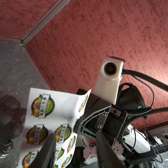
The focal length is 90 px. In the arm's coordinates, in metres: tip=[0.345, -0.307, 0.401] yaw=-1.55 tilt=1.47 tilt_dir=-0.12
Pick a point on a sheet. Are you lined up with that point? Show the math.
Sheet: pixel (47, 116)
Going straight down, the gripper lands at: (64, 141)
Offset right in the image ≈ -0.035 m
Offset up in the image ≈ 0.006 m
Image right, in the arm's axes = (cos(yaw), sin(yaw)) = (cos(-1.55), sin(-1.55)) = (0.021, -1.000)
Image up, in the arm's axes = (-sin(yaw), cos(yaw)) = (1.000, 0.021)
Move = offset right × image right + offset up × image up = -0.035 × (0.021, -1.000) + 0.006 × (1.000, 0.021) = (0.005, 0.035) m
New position = tip + move = (0.345, -0.307) + (0.005, 0.035) = (0.350, -0.272) m
Length of the move = √(0.005² + 0.035²) = 0.035 m
Lined up (within 0.02 m)? 0.035 ≥ 0.02, so no
